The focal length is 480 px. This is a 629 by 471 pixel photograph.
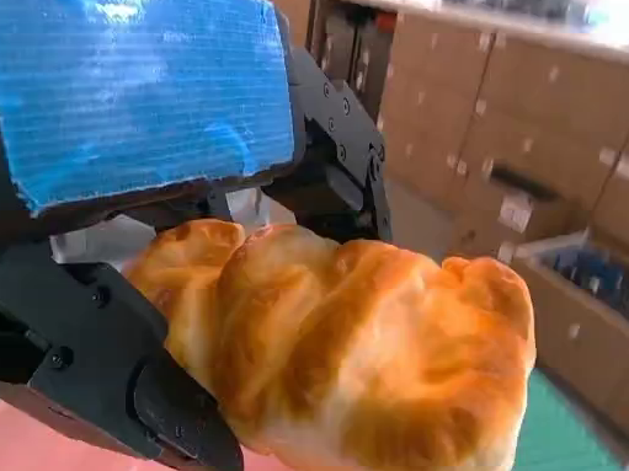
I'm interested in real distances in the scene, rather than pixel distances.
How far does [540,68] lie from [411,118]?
0.684m

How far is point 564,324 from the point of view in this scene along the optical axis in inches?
53.39

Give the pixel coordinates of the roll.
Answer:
(350,354)

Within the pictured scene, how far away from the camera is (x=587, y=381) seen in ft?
4.281

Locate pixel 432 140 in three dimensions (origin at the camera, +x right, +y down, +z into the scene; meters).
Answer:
(0.527, -0.424, 2.206)

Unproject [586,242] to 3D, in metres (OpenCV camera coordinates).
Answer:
(0.871, 0.025, 1.578)

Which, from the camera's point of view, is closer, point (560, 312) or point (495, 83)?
point (560, 312)

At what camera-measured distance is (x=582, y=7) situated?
1.882m

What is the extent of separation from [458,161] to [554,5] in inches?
27.20

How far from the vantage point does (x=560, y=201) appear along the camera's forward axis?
159.5cm

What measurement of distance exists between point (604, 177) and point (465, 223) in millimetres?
459

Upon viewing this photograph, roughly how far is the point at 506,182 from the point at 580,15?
29.40 inches

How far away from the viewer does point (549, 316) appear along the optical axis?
55.03 inches

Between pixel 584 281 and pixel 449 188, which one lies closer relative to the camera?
pixel 584 281

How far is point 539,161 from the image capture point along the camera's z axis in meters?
1.743

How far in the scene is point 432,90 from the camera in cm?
218.4

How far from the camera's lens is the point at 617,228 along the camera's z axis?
1.552 m
